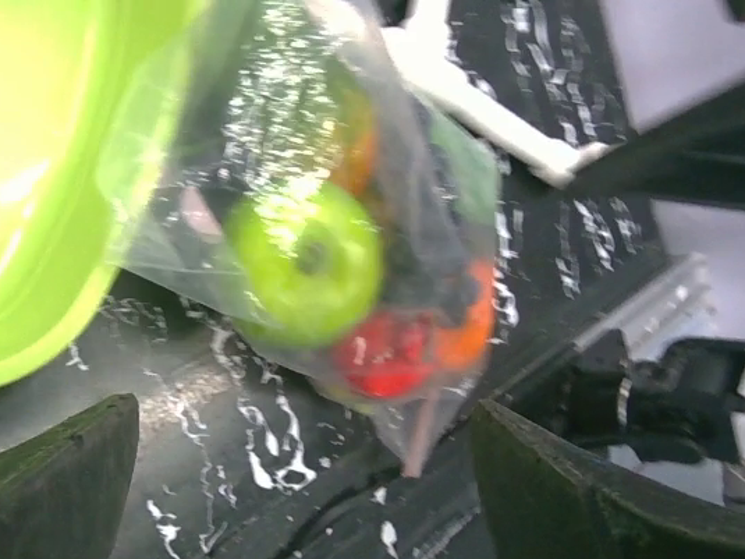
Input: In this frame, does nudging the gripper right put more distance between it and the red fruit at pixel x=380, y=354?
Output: no
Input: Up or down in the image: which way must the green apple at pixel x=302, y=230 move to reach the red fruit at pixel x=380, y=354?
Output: down
